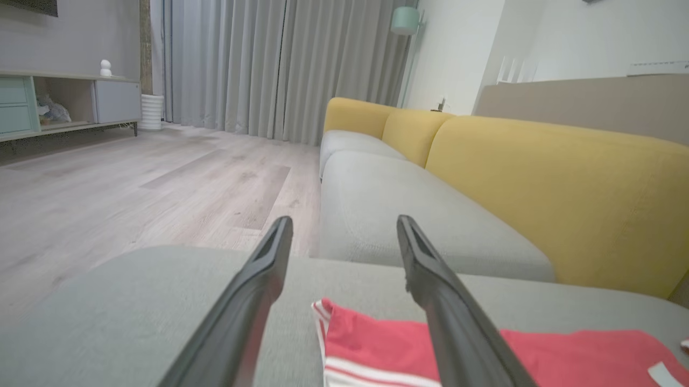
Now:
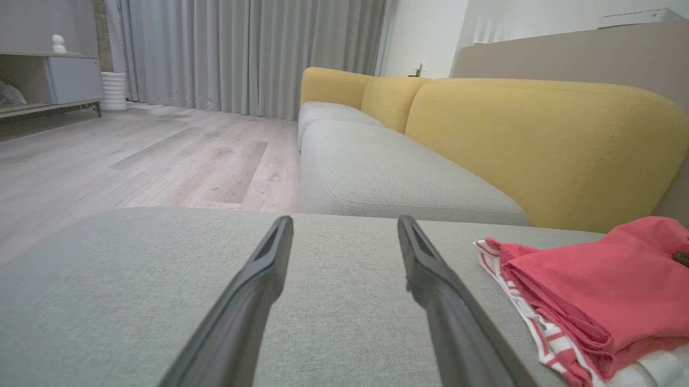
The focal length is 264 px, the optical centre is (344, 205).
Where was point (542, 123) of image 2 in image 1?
[570, 172]
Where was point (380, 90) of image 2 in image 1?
[402, 123]
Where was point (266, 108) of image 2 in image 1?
[290, 133]
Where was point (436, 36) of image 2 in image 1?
[460, 73]
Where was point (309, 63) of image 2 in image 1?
[334, 92]
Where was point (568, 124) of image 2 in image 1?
[598, 176]
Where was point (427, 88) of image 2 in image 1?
[450, 125]
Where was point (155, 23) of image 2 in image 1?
[194, 52]
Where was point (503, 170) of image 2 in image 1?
[528, 215]
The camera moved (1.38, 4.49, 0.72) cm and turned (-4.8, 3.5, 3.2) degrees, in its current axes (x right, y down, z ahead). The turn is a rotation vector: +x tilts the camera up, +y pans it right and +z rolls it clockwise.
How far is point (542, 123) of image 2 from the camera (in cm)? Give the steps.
Match in image 1: (570, 172)
Lens distortion: too large to triangulate
Estimated depth ≈ 70.4 cm
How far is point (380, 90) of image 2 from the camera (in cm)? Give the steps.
Match in image 1: (402, 123)
Lens distortion: small
Without the rotation = (402, 123) rotated by (4.8, -3.5, -3.2) degrees = (381, 96)
Shift in y = 96 − 90 = 6 px, too small to triangulate
Estimated depth ≈ 207.0 cm
